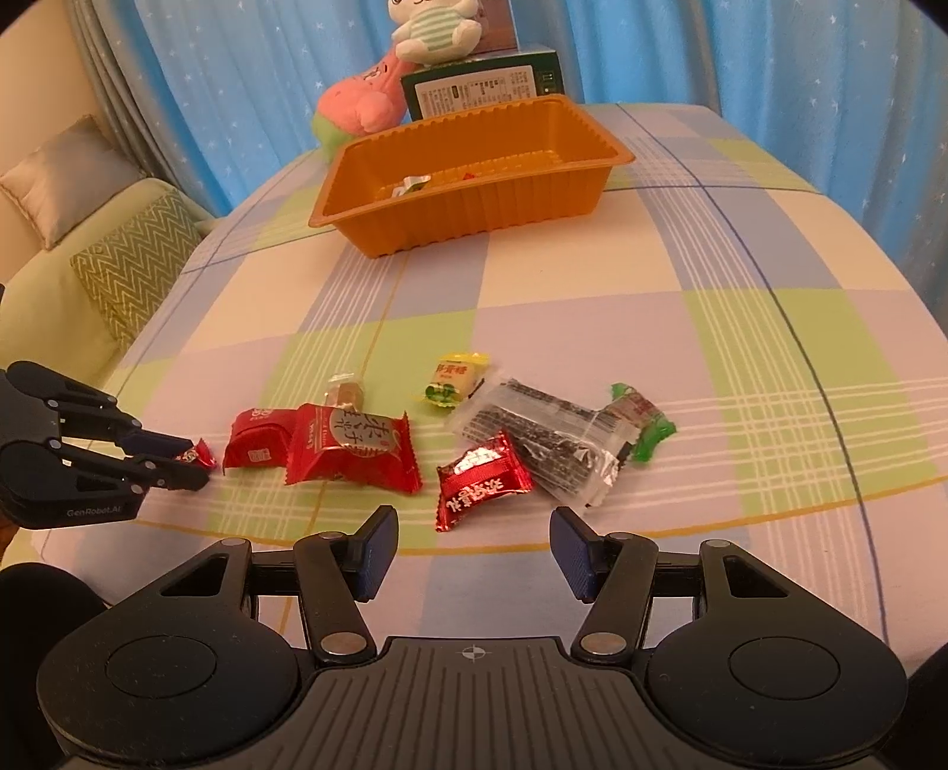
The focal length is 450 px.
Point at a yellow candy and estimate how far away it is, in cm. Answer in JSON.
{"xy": [452, 379], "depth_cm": 25.2}
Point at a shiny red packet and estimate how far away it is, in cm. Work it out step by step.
Position in the image: (480, 477)
Endpoints: (438, 499), (519, 459)
Apparent size = √((519 - 438)² + (499 - 459)²) = 90 px
True size ≈ 4.2 cm
Distance = focal length × true size / apparent size = 450 × 4.2 / 90 = 21.0 cm
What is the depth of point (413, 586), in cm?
19.2
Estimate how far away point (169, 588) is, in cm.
6.2
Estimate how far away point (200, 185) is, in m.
1.164
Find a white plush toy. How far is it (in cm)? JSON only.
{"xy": [438, 29], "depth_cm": 41.3}
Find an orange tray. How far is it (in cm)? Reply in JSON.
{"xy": [474, 207], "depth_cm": 34.0}
